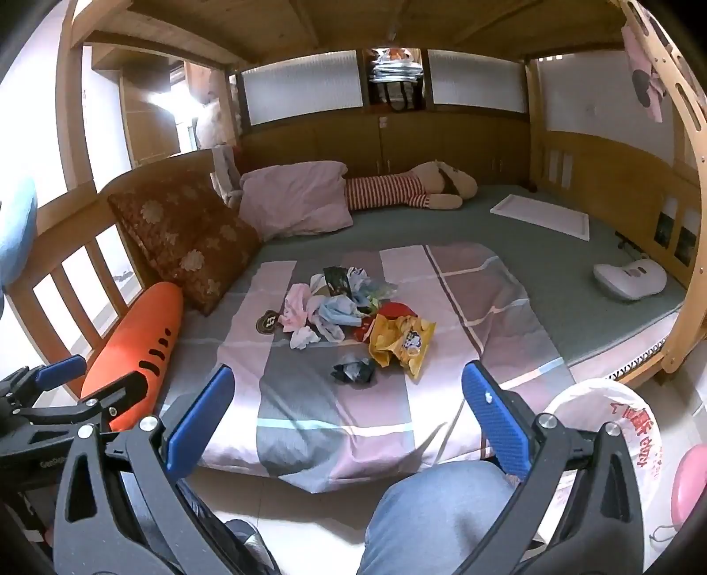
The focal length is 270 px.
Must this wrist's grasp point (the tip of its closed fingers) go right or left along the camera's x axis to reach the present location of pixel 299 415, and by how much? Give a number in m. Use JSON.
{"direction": "left", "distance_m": 0.086}

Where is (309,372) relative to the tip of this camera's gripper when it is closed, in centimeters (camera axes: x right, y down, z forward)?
(-7.8, 12.6, 36.9)

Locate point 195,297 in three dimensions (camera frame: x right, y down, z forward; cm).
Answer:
(-43.9, 3.0, 68.6)

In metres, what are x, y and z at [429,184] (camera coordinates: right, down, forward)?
(0.383, -0.497, 1.218)

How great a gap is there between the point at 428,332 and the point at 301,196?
867 mm

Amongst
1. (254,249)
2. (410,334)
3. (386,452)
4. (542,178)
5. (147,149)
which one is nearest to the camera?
(386,452)

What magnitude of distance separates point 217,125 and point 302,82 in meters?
0.571

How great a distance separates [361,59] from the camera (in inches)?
47.38

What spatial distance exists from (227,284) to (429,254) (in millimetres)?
634

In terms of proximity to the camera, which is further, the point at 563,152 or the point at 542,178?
the point at 542,178

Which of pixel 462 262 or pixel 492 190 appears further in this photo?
pixel 492 190

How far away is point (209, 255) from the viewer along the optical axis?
0.726 m

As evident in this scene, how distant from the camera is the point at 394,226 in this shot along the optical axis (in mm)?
1059

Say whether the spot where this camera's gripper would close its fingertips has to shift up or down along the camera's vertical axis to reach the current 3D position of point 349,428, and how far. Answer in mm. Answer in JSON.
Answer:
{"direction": "down", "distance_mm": 186}

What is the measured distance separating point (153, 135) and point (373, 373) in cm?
289.9

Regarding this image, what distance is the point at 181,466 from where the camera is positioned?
0.062 metres

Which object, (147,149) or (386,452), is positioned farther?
(147,149)

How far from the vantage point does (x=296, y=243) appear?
1033 millimetres

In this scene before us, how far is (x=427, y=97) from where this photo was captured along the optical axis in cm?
130.7

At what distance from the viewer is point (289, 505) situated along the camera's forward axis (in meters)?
0.543

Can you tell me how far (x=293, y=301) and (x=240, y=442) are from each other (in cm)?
33.5

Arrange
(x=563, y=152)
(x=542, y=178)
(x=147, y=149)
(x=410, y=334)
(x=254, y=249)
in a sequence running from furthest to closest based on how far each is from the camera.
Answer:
(x=147, y=149)
(x=542, y=178)
(x=563, y=152)
(x=254, y=249)
(x=410, y=334)

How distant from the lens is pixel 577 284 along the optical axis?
59.2 centimetres

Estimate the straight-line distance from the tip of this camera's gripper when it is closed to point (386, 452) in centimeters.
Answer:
30.3

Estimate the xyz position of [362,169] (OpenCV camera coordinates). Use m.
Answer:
(0.073, -0.701, 1.514)

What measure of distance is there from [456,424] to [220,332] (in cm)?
56.5

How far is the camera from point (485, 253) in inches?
29.36
